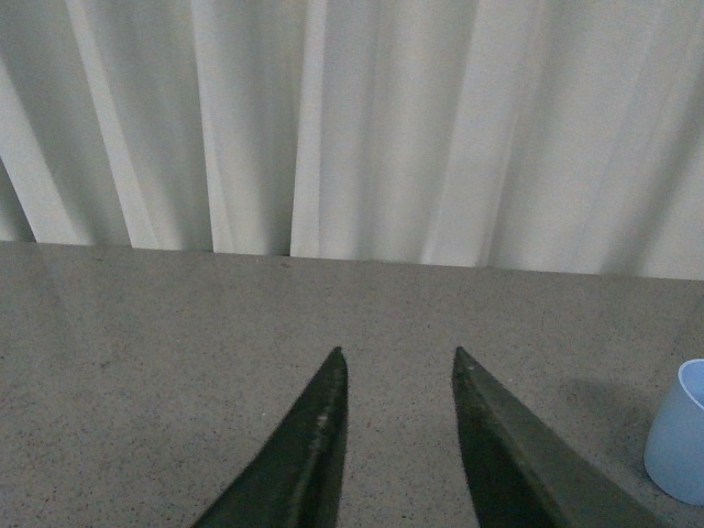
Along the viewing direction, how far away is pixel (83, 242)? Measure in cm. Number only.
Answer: 69.6
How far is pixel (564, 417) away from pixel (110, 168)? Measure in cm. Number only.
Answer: 66.7
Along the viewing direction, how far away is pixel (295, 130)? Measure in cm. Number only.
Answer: 61.8
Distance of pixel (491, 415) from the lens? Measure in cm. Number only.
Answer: 7.5
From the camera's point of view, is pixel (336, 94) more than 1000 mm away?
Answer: no
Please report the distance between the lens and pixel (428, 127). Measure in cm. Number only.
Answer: 57.6
